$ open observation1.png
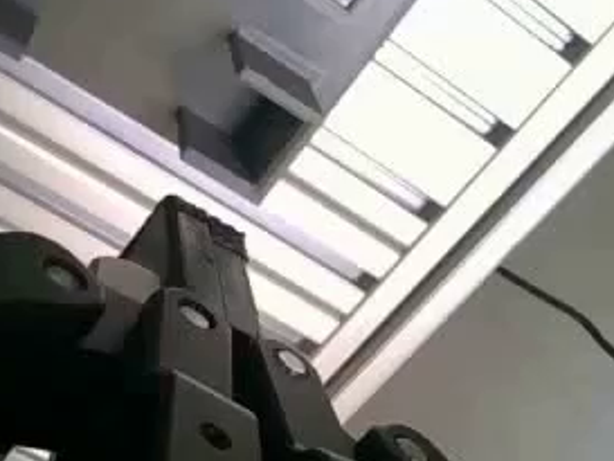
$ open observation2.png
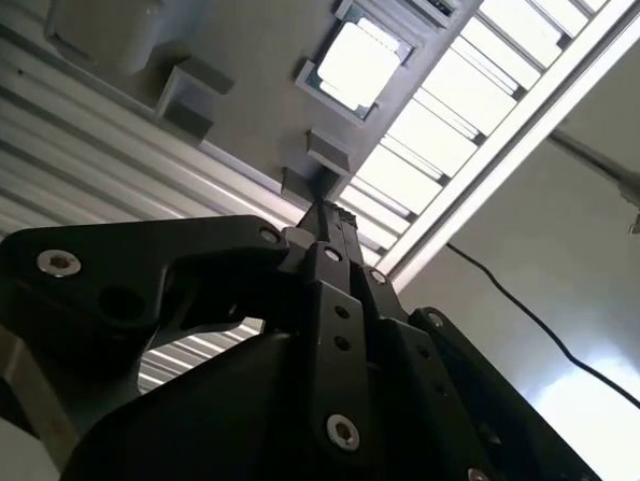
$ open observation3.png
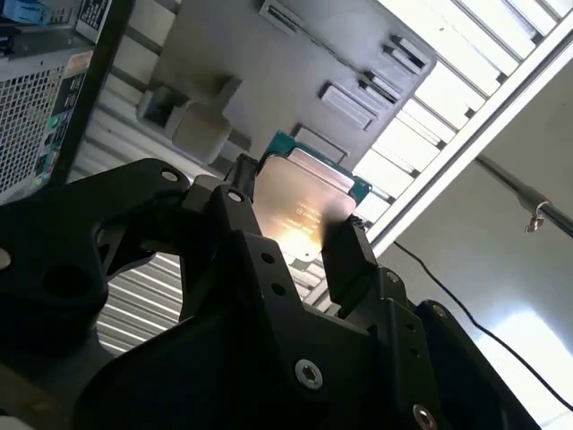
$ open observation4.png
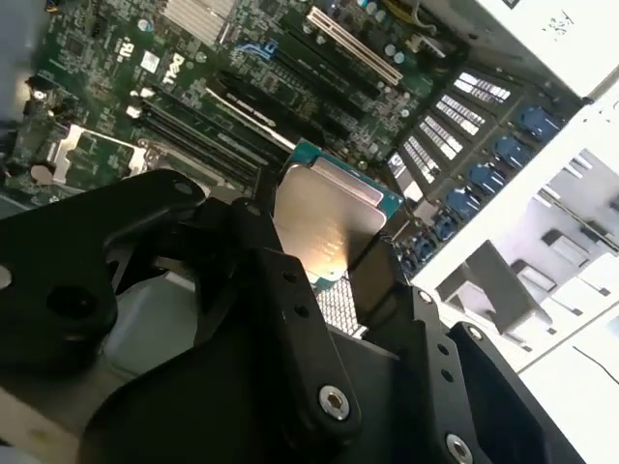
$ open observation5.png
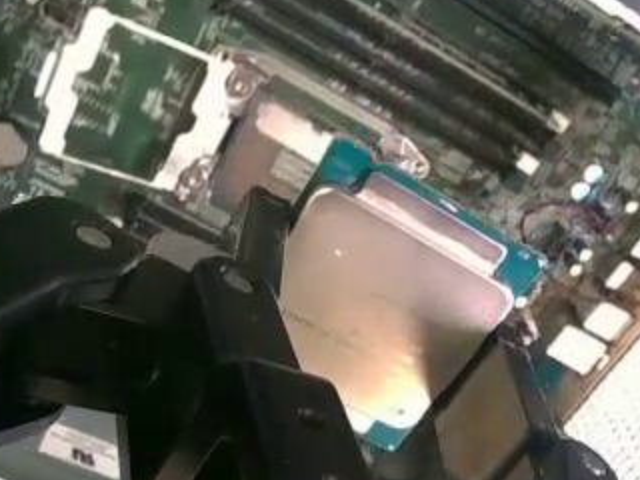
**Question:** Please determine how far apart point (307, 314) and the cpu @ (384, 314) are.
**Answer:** 1.4 centimeters

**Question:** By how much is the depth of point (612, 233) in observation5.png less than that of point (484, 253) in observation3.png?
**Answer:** 106.7 centimeters

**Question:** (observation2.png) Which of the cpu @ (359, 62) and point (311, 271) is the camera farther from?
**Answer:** the cpu @ (359, 62)

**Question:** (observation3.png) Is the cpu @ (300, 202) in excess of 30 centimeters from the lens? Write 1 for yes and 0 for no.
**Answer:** 0

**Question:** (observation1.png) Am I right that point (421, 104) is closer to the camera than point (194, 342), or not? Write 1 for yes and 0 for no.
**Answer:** 0

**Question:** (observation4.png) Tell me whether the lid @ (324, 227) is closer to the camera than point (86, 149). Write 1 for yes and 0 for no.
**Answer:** 1

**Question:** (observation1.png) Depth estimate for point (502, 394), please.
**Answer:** 55.3 centimeters

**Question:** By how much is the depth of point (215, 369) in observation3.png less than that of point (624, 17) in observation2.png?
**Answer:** 21.2 centimeters

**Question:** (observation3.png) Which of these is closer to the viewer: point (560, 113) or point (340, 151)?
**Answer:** point (340, 151)

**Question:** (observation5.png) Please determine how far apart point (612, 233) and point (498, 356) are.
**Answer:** 23.4 centimeters

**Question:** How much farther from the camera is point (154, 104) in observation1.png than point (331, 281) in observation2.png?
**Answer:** 22.2 centimeters

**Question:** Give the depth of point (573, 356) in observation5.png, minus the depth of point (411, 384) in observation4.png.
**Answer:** 26.9 centimeters

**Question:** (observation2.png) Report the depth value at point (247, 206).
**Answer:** 34.3 centimeters

